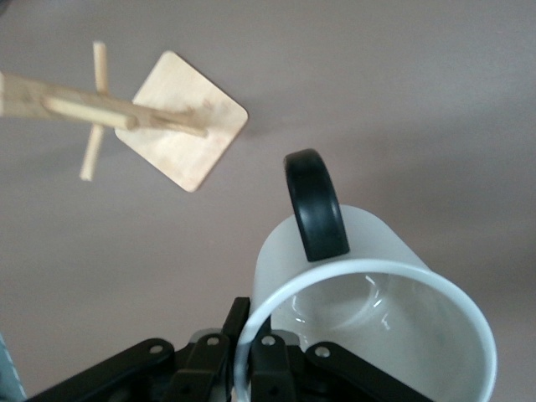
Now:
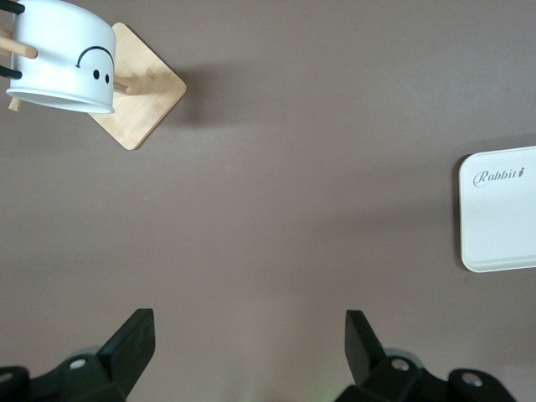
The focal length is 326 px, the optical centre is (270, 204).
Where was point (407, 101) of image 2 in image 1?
[507, 104]
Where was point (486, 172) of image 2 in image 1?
out of view
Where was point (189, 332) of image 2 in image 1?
hidden
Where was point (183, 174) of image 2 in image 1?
[252, 212]
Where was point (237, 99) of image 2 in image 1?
[307, 122]
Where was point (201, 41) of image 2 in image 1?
[261, 62]
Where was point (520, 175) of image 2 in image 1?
out of view
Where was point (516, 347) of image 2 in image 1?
out of view
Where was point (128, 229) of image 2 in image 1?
[195, 277]
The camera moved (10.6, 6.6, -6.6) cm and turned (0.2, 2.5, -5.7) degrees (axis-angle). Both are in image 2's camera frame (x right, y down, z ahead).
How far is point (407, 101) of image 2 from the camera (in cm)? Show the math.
Same point in image 1: (507, 104)
Lens distortion: small
With the camera's turn undone = (507, 104) rotated by (-0.2, -2.5, 5.7) degrees = (494, 131)
Parallax in x = 494 - 407 = 87 px
Pixels from centre = 494 - 270 = 224 px
Depth = (focal length * move right - pixels from centre * move ahead) / parallax = (326 * 10.6 - 224 * (-6.6)) / 87 = (3455.6 - (-1478.4)) / 87 = 4934 / 87 = 56.7 cm
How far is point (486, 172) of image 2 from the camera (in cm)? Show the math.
Same point in image 1: out of view, so can't triangulate
Depth by eye ≈ 57.2 cm
